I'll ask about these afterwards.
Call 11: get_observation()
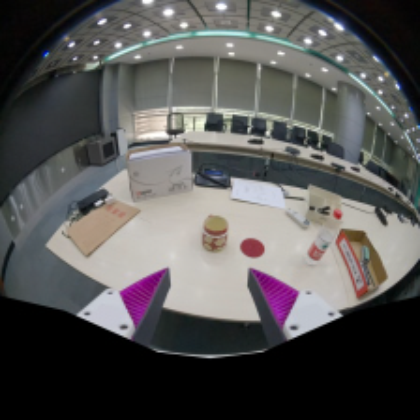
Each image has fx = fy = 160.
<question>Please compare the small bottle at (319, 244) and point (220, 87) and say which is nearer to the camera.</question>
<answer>small bottle at (319, 244)</answer>
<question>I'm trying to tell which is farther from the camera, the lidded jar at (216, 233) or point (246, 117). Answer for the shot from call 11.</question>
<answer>point (246, 117)</answer>
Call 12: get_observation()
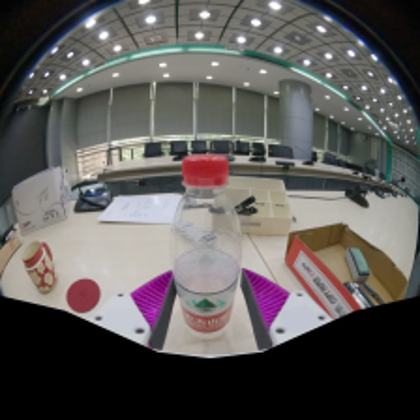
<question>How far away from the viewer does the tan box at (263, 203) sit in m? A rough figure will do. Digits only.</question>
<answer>0.4</answer>
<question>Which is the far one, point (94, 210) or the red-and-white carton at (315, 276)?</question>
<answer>point (94, 210)</answer>
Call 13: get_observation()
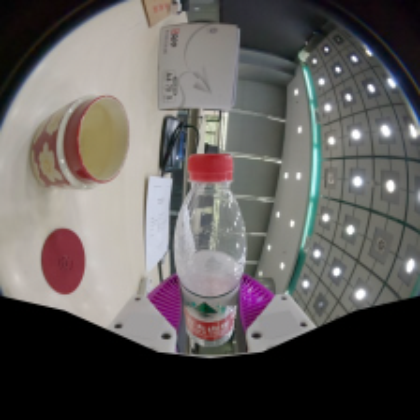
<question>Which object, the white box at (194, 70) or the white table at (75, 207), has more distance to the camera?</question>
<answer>white box</answer>
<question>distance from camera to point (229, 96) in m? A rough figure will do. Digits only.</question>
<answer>0.4</answer>
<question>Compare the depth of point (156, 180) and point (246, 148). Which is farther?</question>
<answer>point (246, 148)</answer>
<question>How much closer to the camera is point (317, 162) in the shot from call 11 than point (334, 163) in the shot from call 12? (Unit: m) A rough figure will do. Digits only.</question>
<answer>1.3</answer>
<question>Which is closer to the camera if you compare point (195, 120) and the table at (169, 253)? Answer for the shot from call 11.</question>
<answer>table at (169, 253)</answer>
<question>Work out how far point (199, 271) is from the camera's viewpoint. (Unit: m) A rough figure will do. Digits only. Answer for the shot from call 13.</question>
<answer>0.1</answer>
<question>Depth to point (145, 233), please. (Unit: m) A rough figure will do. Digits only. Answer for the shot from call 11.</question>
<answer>0.6</answer>
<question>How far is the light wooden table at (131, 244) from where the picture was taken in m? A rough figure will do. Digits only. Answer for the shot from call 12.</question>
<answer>0.4</answer>
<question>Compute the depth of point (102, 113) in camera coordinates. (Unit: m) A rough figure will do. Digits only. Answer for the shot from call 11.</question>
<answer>2.9</answer>
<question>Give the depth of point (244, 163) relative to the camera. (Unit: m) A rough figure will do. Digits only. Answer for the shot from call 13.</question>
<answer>4.8</answer>
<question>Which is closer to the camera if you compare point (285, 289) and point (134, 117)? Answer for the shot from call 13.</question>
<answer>point (134, 117)</answer>
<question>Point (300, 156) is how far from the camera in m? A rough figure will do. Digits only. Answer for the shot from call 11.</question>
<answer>1.7</answer>
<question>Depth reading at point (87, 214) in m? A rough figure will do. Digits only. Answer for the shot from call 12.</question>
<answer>0.5</answer>
